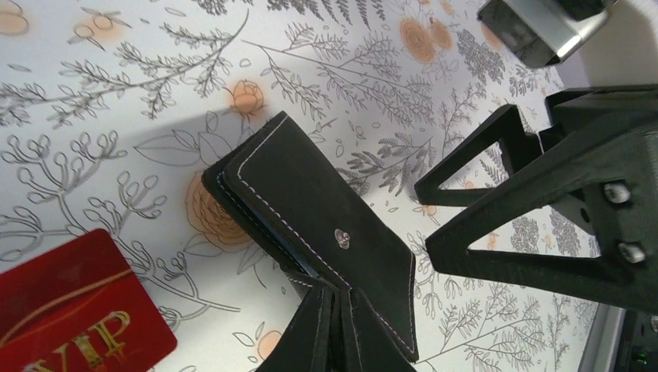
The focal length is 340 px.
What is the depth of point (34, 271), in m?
0.11
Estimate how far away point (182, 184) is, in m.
0.14
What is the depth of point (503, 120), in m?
0.20
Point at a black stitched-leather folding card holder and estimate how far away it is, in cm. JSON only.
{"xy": [275, 182], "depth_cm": 12.0}
